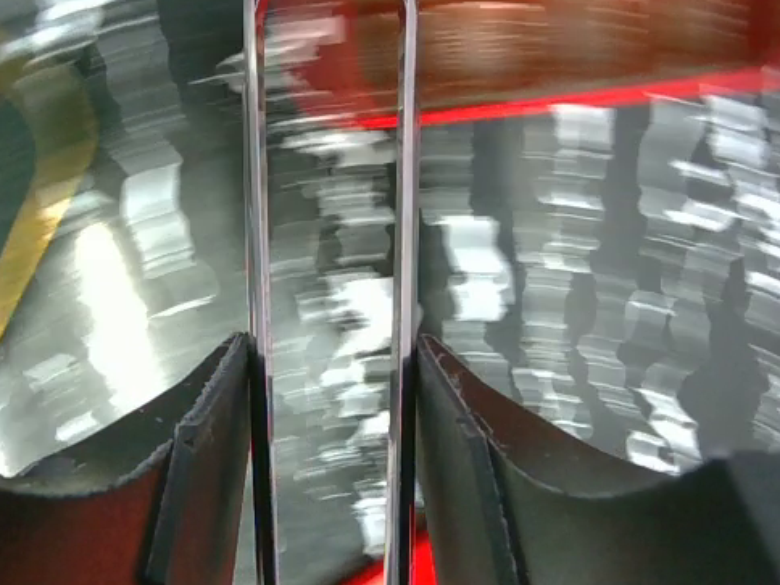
In which lateral direction, left or right, does the red box at (590,36) sit relative to the gripper?
Right
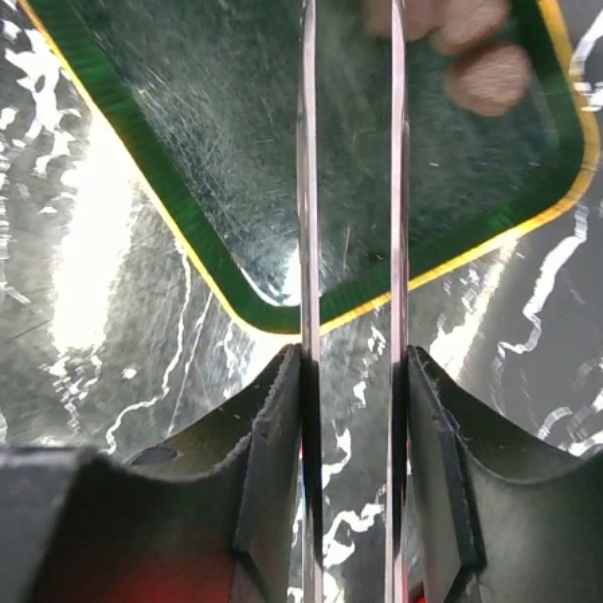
In which lateral direction, left or right, does the black tray at (200,234) sit relative to the gripper?
Left
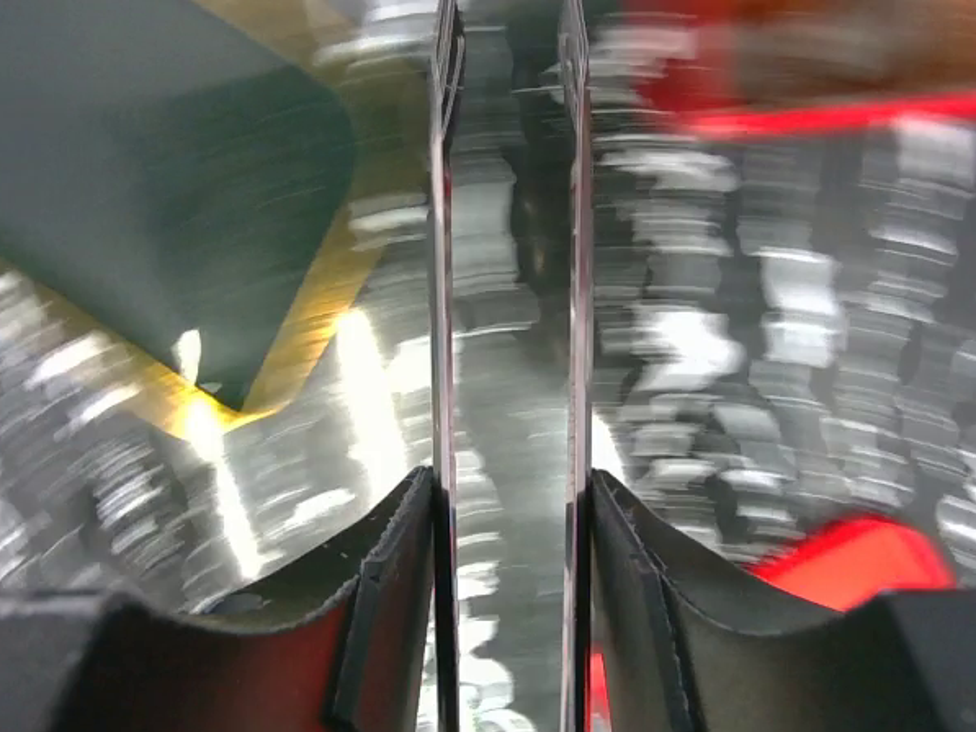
In which lateral direction, left or right, does the chocolate at (839,58) sit relative to the gripper?
Right
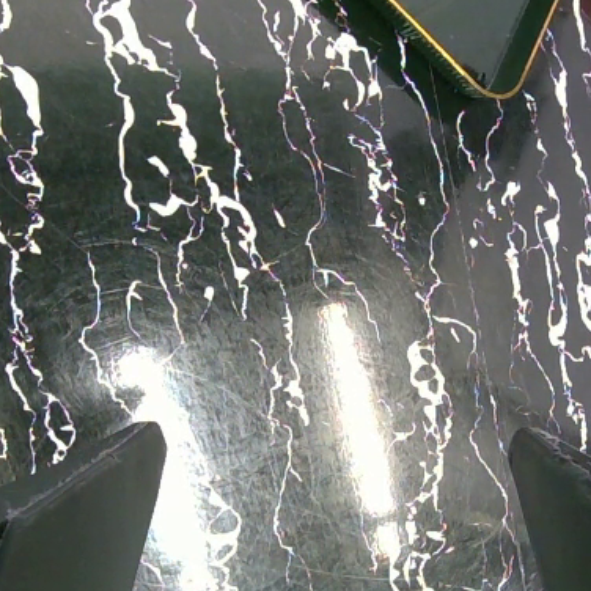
In which lateral direction, left or right, does the tray at (469,25) sit relative to the gripper?
Right
